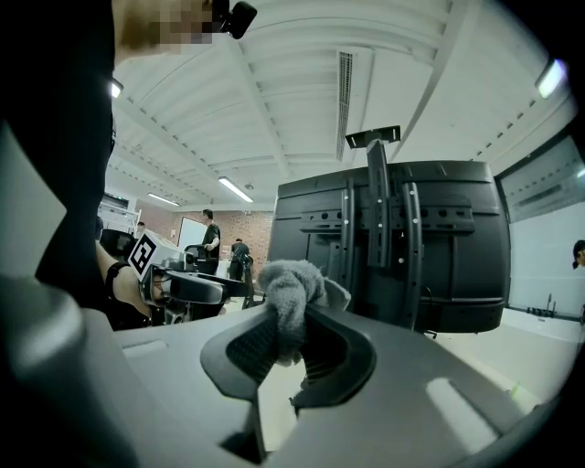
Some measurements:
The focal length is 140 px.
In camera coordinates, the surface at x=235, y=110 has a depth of 1.34 m.
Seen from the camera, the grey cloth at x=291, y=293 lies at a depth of 0.09 m.
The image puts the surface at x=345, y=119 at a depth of 1.13 m.
